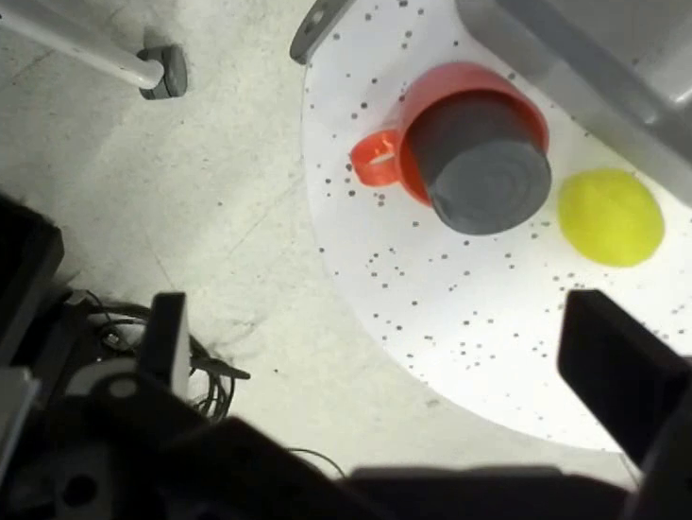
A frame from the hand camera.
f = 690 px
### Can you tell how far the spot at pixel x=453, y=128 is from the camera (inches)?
approx. 10.3 inches

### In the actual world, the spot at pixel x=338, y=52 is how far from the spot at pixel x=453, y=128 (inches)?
approx. 2.7 inches

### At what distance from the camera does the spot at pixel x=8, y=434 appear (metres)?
approx. 0.095 metres

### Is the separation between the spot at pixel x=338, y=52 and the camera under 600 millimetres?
yep

